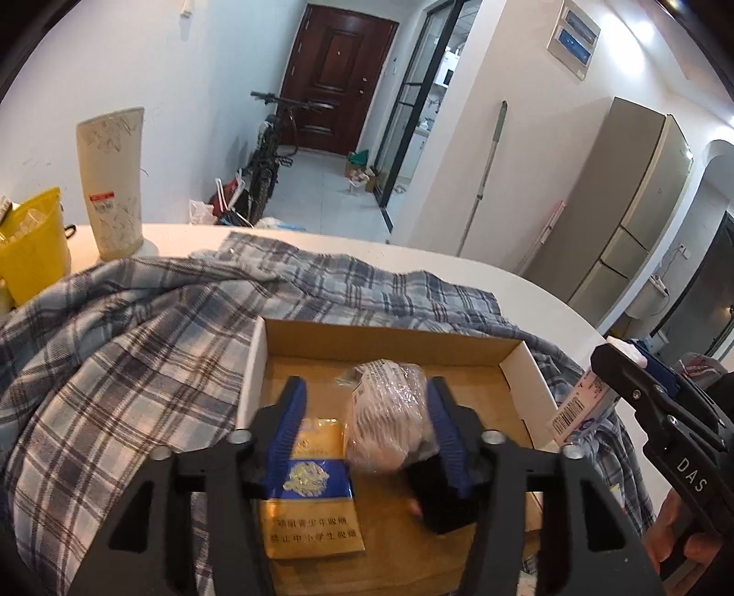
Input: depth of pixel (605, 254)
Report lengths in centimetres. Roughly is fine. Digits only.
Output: 116
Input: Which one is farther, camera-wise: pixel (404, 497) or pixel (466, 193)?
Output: pixel (466, 193)
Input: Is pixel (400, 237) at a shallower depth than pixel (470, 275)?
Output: nope
